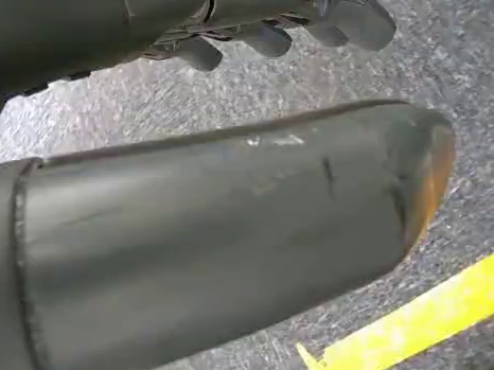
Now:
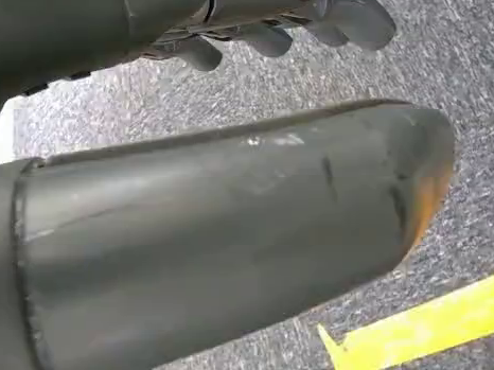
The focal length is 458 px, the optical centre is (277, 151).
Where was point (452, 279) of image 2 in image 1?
[418, 283]
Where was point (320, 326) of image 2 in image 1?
[299, 344]
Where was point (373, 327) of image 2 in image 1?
[349, 339]
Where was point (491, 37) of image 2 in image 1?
[431, 51]
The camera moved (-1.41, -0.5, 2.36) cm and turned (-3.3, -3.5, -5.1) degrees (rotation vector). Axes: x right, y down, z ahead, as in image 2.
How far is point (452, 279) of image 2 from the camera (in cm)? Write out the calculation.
In image 1: (418, 283)
Lens distortion: small
Corrected for the turn = (418, 283) rotated by (3.3, 3.5, 5.1) degrees = (435, 270)
Shift in x = 435 − 452 = -17 px
Pixels from centre = 435 − 277 = 158 px
Depth = (focal length × move right − pixels from centre × move ahead) / shift = (458 × (-1.41) − 158 × 2.36) / (-17) = (-645.78 − 372.88) / (-17) = -1018.66 / (-17) = 59.9 cm
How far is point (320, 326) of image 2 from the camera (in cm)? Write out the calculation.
In image 1: (299, 344)
Lens distortion: small
Corrected for the turn = (299, 344) rotated by (3.3, 3.5, 5.1) degrees = (311, 317)
Shift in x = 311 − 320 = -9 px, too small to triangulate
Estimated depth ≈ 71.5 cm
